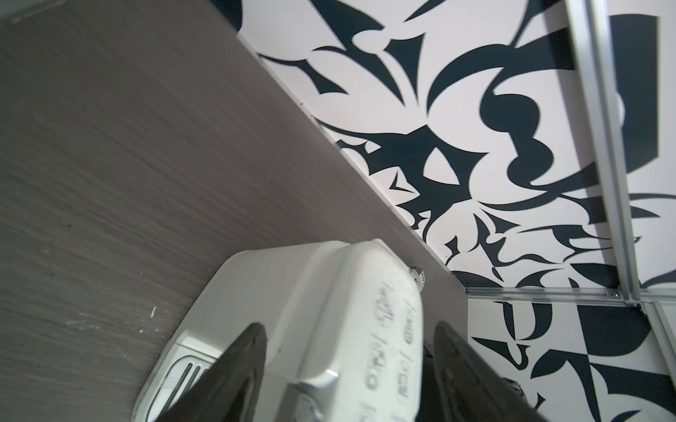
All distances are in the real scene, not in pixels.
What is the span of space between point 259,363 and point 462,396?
0.235 ft

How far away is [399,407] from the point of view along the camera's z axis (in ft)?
0.469

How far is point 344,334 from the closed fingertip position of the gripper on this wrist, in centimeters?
3.8

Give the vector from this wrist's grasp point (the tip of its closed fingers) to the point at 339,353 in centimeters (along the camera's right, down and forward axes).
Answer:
(-0.3, 2.4, 2.9)

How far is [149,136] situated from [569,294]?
1091mm

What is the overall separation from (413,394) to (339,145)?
47.3 centimetres

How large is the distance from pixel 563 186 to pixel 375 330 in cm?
55.0

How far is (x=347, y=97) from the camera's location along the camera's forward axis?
0.457 metres

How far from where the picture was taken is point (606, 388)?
0.603m

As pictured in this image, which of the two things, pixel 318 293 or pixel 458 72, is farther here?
pixel 458 72

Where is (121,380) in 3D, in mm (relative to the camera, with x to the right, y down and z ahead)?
(-213, 158, 225)

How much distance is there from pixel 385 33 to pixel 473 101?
18.2 centimetres

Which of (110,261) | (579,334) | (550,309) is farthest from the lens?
(550,309)

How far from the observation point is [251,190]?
359 millimetres

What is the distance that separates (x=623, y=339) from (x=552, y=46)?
77.3 cm

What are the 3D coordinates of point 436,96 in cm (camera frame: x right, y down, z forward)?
(16.1, -17.6, 41.4)

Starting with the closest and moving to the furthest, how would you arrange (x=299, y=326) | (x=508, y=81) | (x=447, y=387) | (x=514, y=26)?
1. (x=447, y=387)
2. (x=299, y=326)
3. (x=514, y=26)
4. (x=508, y=81)

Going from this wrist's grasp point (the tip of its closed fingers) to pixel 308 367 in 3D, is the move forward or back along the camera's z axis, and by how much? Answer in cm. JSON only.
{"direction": "forward", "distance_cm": 3.0}

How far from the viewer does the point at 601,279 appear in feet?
2.174

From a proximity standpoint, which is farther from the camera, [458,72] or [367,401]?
[458,72]

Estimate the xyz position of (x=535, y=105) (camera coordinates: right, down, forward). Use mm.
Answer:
(309, -148, 382)

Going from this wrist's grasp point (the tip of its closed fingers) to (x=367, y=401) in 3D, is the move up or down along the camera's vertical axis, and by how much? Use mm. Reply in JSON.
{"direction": "down", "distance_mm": 49}

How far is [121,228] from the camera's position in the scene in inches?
9.71

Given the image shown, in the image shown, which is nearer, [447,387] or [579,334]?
[447,387]

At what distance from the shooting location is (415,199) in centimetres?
62.8

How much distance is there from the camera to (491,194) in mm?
548

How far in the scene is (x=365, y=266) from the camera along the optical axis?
6.13 inches
